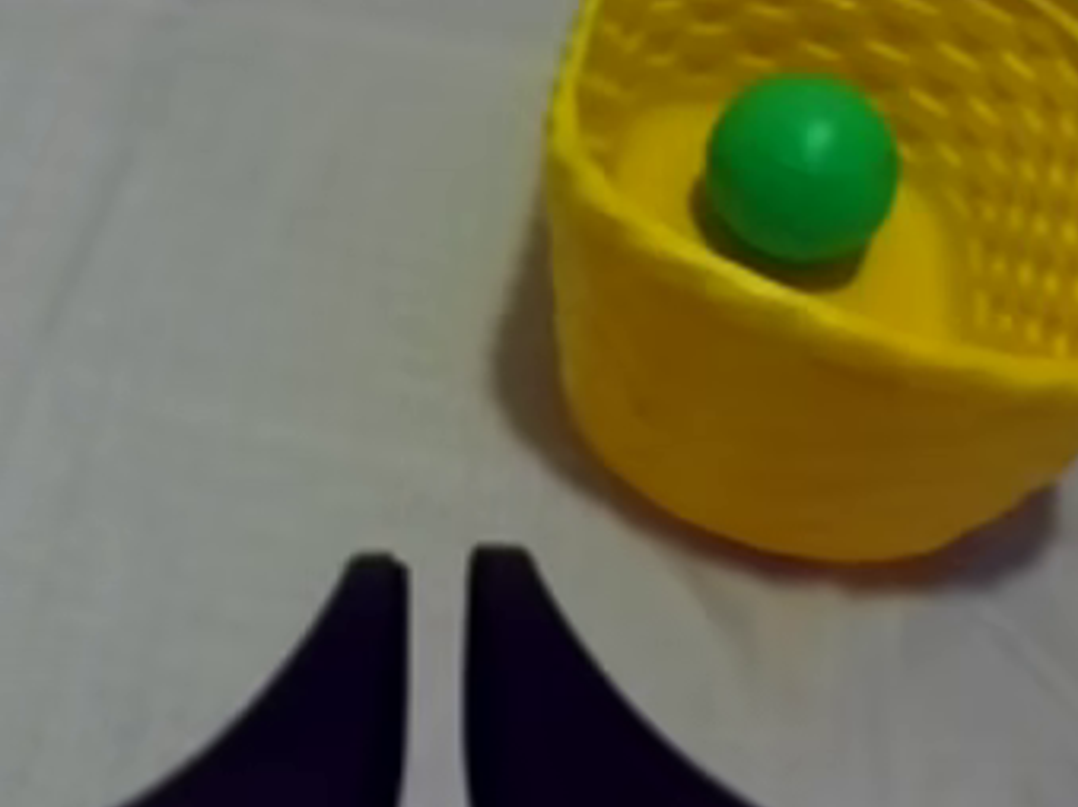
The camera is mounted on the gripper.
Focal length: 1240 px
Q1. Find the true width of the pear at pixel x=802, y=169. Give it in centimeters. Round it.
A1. 6cm

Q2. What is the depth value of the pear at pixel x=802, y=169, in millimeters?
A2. 369mm

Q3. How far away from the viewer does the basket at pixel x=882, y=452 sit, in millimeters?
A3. 273mm

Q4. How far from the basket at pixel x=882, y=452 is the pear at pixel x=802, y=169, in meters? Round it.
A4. 0.12m

